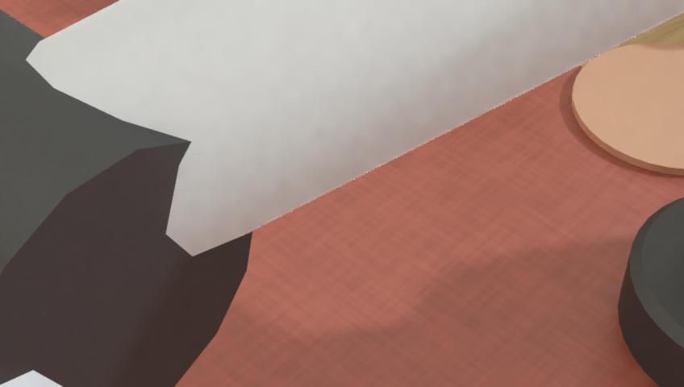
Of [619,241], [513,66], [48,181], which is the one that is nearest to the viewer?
[48,181]

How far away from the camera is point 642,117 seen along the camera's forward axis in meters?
0.566

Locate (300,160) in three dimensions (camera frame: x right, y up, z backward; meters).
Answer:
(-0.009, 0.007, -0.246)

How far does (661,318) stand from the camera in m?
0.439

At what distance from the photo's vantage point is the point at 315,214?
52.5cm

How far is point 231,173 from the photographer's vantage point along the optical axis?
0.243m

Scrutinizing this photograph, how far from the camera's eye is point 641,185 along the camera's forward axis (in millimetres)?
540

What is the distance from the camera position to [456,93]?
0.247 m

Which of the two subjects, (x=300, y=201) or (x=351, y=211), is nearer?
(x=300, y=201)

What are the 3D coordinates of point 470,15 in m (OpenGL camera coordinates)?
(0.025, 0.035, -0.238)

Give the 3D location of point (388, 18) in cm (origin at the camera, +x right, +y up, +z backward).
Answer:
(0.9, 3.4, -23.7)

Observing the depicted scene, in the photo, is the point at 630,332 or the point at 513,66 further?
the point at 630,332

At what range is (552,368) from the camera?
0.464 meters

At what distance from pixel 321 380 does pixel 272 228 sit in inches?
3.32

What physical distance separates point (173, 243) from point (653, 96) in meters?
0.380

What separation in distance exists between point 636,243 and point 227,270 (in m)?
0.241

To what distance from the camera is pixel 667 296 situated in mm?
445

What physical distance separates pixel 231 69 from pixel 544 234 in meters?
0.303

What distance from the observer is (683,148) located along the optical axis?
1.805 feet

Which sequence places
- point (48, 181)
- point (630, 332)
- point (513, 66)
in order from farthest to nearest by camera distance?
1. point (630, 332)
2. point (513, 66)
3. point (48, 181)

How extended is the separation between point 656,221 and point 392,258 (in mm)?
109

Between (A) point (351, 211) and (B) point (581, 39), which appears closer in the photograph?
(B) point (581, 39)

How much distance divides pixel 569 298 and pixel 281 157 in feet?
0.892
